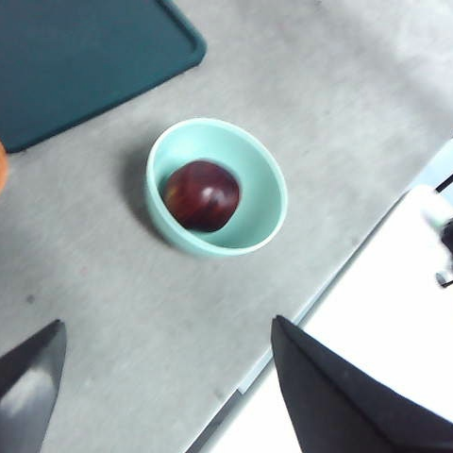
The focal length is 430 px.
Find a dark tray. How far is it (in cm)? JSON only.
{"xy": [41, 66], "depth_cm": 38.7}
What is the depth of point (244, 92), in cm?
47.3
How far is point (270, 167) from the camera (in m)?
0.37
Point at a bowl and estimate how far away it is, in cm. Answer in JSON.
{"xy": [214, 141], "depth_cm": 38.4}
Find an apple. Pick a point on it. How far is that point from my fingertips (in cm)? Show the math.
Where the fingertips would meet: at (173, 329), depth: about 12.3 cm
Apple: at (202, 193), depth: about 33.3 cm
Forward = object depth - fingertip depth = 33.3 - 12.3 = 21.0 cm
Right of the fingertips: about 2.4 cm
Down from the fingertips: about -5.5 cm
Total distance = sqrt(forward^2 + right^2 + down^2) = sqrt(21.0^2 + 2.4^2 + (-5.5)^2) = 21.8 cm
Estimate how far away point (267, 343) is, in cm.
36.2
